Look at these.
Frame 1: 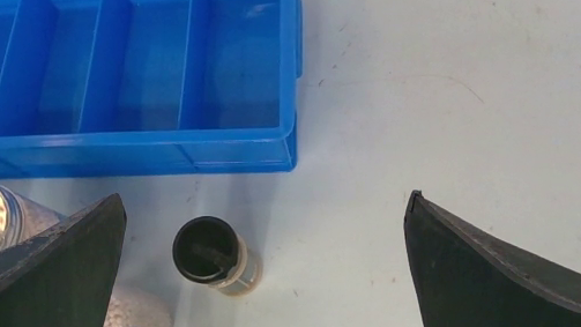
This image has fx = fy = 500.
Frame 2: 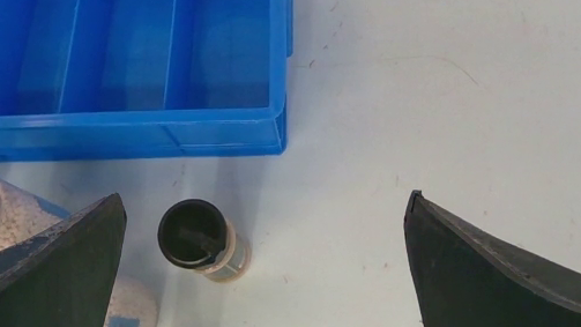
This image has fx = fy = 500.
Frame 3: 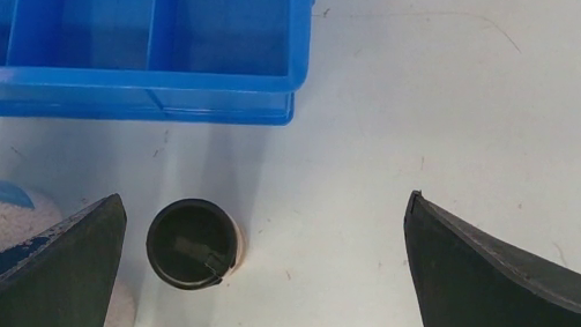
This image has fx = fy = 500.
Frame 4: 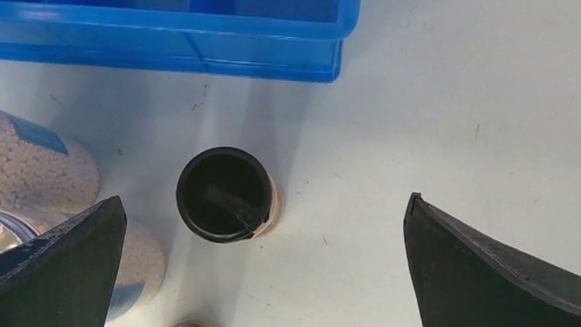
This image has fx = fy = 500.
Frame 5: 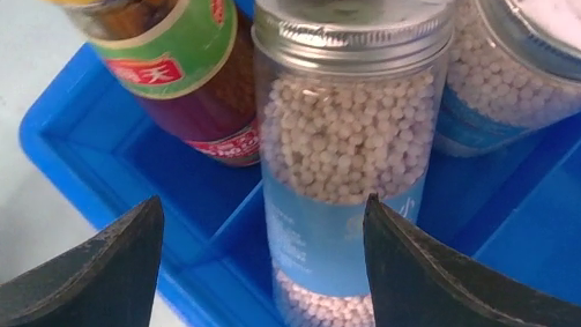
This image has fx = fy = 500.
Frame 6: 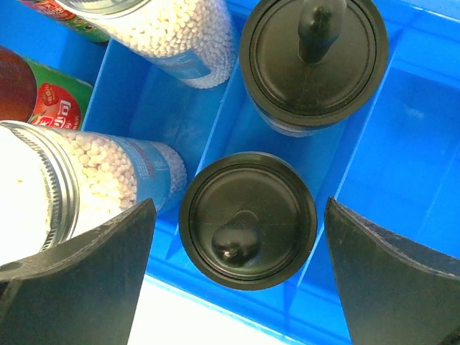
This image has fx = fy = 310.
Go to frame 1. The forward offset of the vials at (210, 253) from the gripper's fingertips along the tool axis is 6.2 centimetres.
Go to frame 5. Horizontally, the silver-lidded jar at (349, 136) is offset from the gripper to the right.
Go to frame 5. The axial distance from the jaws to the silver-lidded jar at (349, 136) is 1.7 centimetres.
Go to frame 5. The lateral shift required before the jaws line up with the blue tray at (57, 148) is 8.7 centimetres left.
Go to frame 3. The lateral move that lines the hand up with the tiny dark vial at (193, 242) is 3.2 centimetres left.
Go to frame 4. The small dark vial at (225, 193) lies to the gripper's left.
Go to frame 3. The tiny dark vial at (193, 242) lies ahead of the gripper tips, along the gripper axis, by 2.9 centimetres.
